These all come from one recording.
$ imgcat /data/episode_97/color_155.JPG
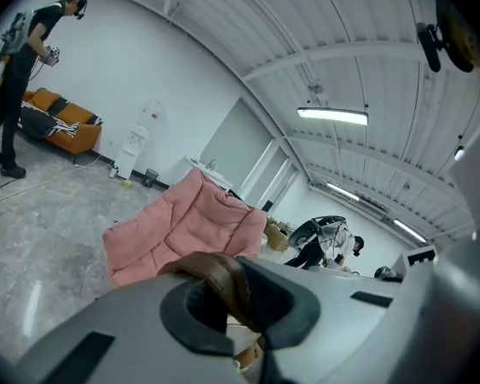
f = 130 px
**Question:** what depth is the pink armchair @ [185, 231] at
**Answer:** approx. 0.73 metres

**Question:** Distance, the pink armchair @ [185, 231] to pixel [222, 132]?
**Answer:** approx. 2.46 metres

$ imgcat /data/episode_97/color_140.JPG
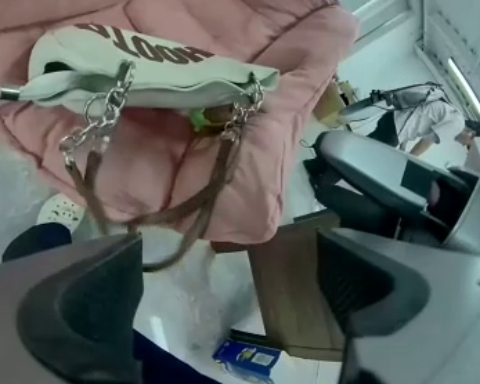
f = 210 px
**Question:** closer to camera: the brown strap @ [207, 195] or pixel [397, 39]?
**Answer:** the brown strap @ [207, 195]

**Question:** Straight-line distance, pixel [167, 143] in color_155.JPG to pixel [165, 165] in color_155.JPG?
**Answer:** approx. 0.42 metres

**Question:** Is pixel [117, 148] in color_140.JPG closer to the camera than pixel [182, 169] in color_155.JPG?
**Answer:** yes

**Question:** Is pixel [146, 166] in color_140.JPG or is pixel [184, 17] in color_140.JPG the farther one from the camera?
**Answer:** pixel [184, 17] in color_140.JPG

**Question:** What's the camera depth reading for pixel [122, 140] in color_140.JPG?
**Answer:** approx. 0.31 metres

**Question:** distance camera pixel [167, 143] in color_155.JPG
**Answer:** approx. 2.08 metres

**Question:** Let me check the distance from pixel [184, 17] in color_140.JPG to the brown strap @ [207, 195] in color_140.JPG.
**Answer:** approx. 0.47 metres

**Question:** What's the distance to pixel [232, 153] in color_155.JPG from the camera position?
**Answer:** approx. 3.01 metres

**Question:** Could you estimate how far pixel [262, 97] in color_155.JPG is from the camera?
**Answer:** approx. 2.52 metres

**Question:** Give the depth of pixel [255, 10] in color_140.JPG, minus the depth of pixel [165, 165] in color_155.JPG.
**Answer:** -1.78 metres

